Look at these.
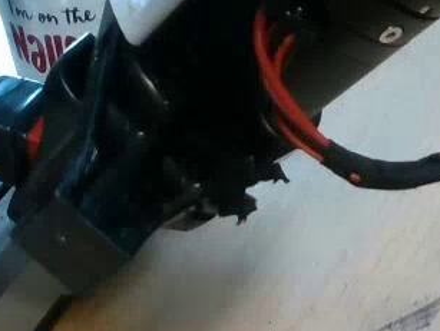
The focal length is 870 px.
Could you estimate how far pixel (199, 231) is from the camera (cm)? ~44.4 cm
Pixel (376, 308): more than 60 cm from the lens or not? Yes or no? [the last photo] No
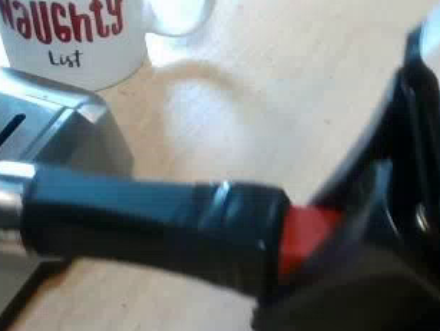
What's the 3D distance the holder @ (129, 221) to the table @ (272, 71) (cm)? ~30.1 cm
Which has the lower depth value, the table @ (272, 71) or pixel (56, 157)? Pixel (56, 157)
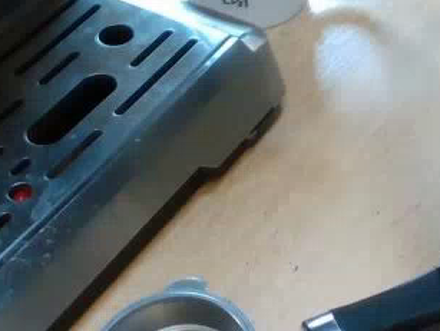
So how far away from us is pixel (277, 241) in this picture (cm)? ~43.6 cm
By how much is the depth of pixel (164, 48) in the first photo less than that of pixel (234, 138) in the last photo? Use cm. 22.8 cm
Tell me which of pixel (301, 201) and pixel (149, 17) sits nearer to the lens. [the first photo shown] Pixel (149, 17)
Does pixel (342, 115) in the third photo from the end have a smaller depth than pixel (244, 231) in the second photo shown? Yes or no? No
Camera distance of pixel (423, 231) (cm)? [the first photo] ~43.6 cm
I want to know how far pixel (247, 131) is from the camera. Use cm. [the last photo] ~46.8 cm
